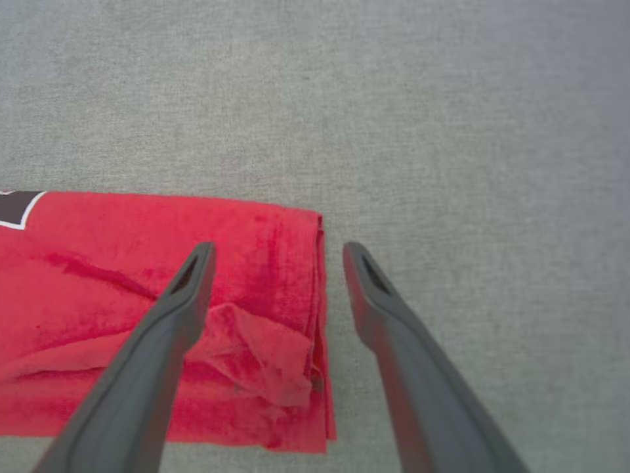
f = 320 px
Measured from the camera, the garment at pixel [53, 295] is 14 centimetres away.
The photo places pixel [253, 206] at a depth of 15 centimetres.
Between pixel [290, 216] and the garment at pixel [53, 295], the distance is 12 centimetres.
From pixel [193, 299] to pixel [289, 426] it is 10 centimetres.
Pixel [253, 206] and pixel [423, 165] sit about 9 centimetres from each other.
When pixel [193, 299] and pixel [11, 358] are compared by distance to the camera, the closer is pixel [193, 299].
The camera's distance to pixel [423, 165] is greater than its distance to pixel [289, 426] by 4 centimetres.
